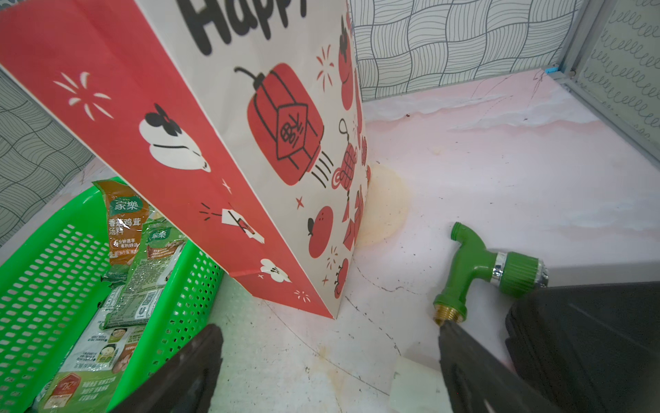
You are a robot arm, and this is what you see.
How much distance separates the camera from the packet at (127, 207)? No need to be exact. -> Approx. 347 mm.
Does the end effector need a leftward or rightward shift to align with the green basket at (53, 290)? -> Left.
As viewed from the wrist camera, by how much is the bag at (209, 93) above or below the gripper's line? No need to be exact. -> 83 mm up.
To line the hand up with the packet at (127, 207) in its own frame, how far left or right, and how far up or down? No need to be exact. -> 304 mm left, then 74 mm down.
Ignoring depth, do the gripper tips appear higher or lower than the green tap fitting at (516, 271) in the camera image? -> Lower.
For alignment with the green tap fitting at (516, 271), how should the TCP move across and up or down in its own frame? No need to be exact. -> 163 mm right, then 51 mm down.
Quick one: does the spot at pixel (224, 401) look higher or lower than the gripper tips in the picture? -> Lower.
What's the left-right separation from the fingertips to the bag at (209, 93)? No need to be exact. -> 44 mm left.
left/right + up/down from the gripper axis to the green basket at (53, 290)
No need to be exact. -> 355 mm left, then 141 mm down.
